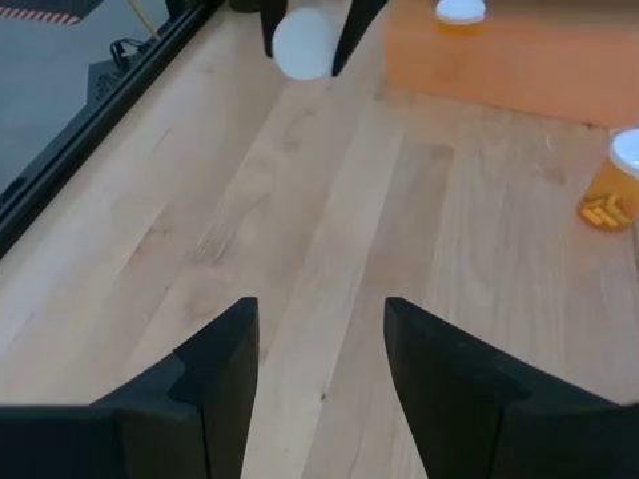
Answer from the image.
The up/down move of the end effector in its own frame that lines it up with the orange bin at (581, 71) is 6.9 centimetres up.
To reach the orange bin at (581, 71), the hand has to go right.
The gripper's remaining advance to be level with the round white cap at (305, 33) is 21.7 centimetres.
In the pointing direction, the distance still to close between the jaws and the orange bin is 29.5 centimetres.
